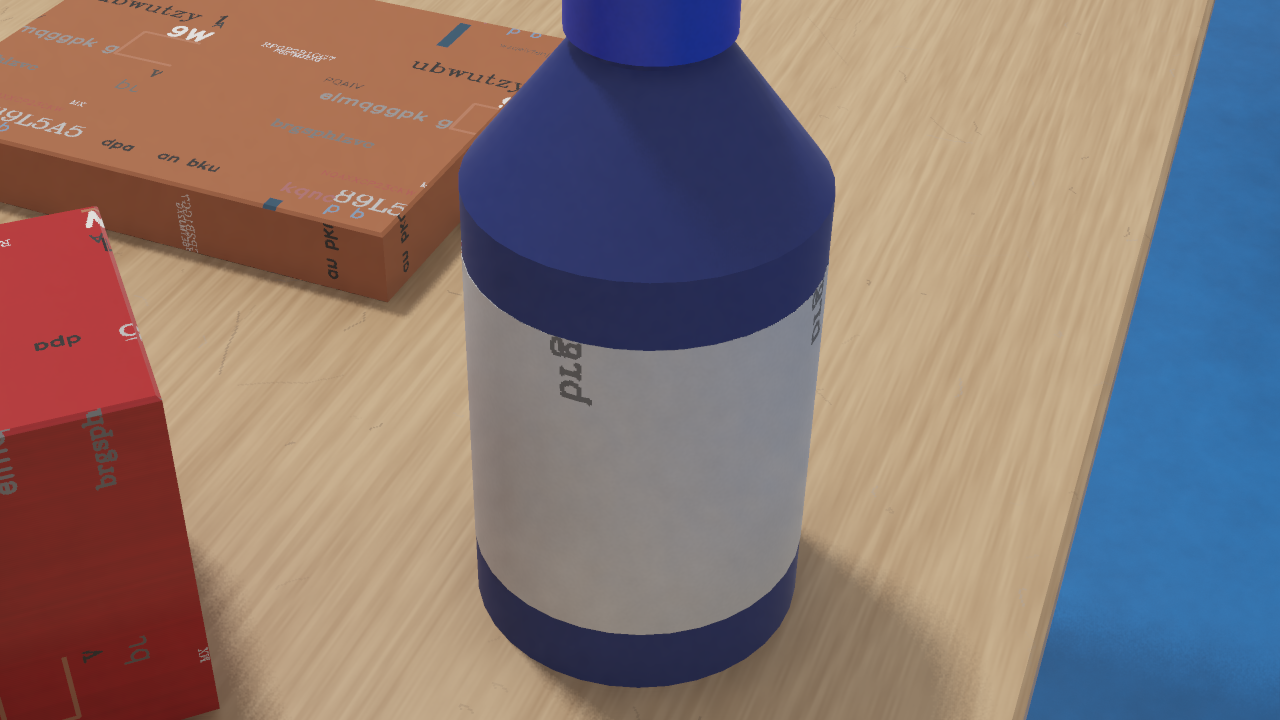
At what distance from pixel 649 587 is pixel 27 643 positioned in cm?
11.2

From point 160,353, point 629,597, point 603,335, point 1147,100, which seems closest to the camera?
point 603,335

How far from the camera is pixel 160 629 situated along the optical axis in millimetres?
317

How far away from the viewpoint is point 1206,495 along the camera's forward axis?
52.46 inches

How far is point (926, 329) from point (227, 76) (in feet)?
0.693

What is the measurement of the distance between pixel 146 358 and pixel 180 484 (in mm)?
96

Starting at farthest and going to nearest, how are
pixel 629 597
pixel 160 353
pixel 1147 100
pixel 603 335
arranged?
pixel 1147 100 > pixel 160 353 > pixel 629 597 > pixel 603 335

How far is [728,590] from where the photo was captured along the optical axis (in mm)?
333

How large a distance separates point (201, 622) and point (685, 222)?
0.119 m

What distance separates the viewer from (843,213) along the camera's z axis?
48.3cm

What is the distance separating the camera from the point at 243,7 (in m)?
0.530

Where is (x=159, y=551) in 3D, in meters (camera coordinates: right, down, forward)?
(-0.085, 0.034, 0.307)

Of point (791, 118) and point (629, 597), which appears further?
point (629, 597)

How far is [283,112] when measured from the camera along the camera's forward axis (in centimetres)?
47.9

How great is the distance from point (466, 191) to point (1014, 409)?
169 millimetres

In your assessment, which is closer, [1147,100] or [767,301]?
[767,301]

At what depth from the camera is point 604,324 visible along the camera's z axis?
11.41 inches

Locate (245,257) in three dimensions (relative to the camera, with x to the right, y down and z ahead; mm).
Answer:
(-103, -27, 454)

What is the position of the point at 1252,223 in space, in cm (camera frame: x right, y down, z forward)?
(58.1, -12.9, 164.5)

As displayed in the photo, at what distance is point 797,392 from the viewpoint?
317mm

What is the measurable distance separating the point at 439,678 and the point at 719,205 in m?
0.118

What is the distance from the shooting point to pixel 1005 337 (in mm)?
438

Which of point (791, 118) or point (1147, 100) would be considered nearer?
point (791, 118)
